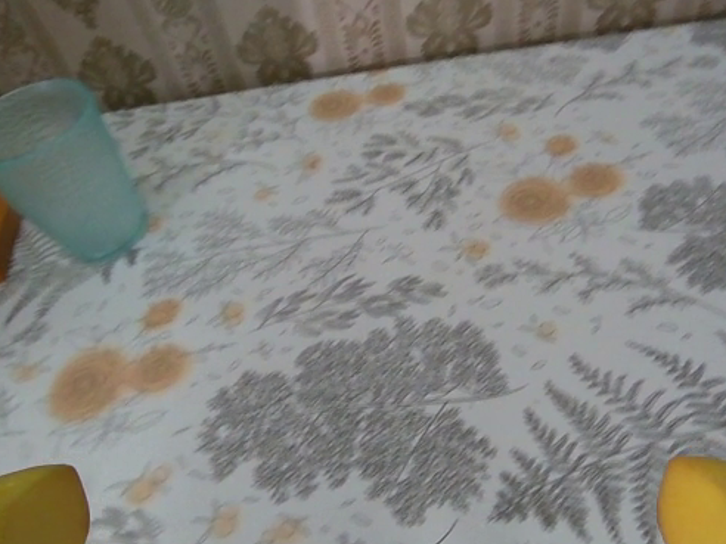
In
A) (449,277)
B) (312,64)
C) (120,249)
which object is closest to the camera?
(449,277)

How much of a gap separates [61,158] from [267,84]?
0.230 meters

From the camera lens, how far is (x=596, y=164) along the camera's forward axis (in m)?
0.366

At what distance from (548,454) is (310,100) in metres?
0.325

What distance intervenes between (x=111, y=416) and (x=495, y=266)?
0.225 metres

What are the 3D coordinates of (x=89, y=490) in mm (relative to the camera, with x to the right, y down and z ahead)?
(-135, 108, 282)

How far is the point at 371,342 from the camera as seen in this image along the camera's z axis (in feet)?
1.015

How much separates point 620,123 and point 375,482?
28.8 centimetres

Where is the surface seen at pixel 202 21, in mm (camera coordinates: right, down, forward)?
(-128, -200, 458)

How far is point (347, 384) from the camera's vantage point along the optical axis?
29.6cm

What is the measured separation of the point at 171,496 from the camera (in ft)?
0.897

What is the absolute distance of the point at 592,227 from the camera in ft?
1.097

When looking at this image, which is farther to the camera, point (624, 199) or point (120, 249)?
point (120, 249)

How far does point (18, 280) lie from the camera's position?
0.385 meters

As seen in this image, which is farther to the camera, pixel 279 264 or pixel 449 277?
pixel 279 264

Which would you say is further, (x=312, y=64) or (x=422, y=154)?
(x=312, y=64)

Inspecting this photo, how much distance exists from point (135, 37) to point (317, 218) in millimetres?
240

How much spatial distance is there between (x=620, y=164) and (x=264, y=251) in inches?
9.13

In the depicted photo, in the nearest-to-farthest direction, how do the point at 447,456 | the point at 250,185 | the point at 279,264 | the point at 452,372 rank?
1. the point at 447,456
2. the point at 452,372
3. the point at 279,264
4. the point at 250,185

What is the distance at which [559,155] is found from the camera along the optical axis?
37.7 cm

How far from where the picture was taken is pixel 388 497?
0.256 meters

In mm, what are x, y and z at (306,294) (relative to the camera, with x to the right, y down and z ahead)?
(-33, 13, 338)

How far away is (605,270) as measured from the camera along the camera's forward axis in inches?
12.37
